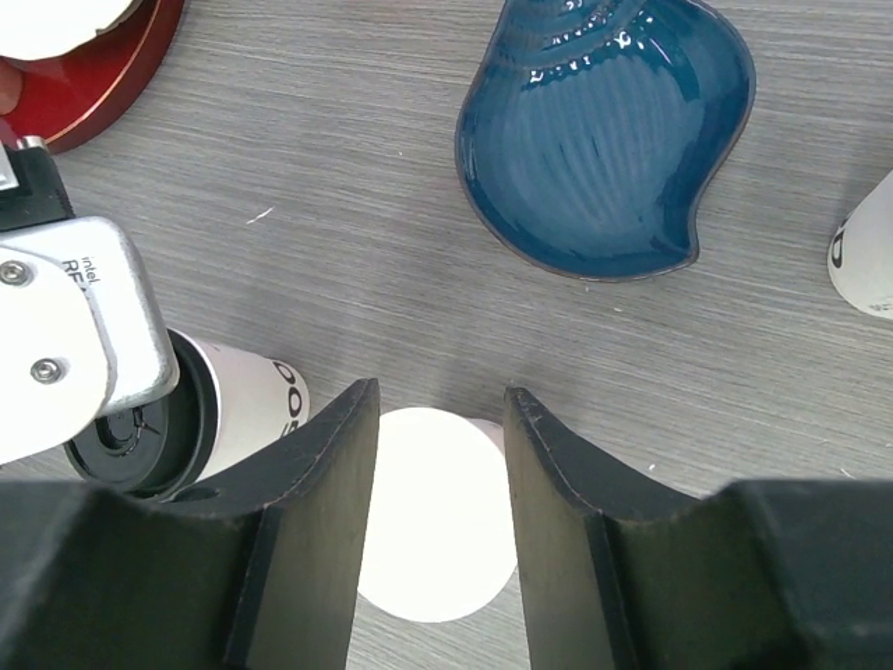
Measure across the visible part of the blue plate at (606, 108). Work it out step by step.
Actual size ≈ 14.4 cm
Edge pixels: (475, 81), (716, 169)
Size in the image = √((716 - 475)² + (169 - 81)²) = 257 px
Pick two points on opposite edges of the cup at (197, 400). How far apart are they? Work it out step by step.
Actual size ≈ 11.5 cm
Edge pixels: (77, 470), (269, 359)
Size in the image = √((269 - 77)² + (470 - 359)²) = 222 px
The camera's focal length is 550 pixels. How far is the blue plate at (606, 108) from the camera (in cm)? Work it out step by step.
Depth = focal length · actual size / size in the image = 550 · 14.4 / 257 = 30.8 cm
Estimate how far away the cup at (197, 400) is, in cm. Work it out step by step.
Depth = focal length · actual size / size in the image = 550 · 11.5 / 222 = 28.5 cm
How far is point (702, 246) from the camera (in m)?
0.308
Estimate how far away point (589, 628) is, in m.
0.069
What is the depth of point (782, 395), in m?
0.291
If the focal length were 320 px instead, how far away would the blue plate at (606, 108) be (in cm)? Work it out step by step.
Depth = focal length · actual size / size in the image = 320 · 14.4 / 257 = 17.9 cm
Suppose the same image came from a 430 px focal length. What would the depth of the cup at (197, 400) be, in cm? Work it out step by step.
Depth = focal length · actual size / size in the image = 430 · 11.5 / 222 = 22.3 cm
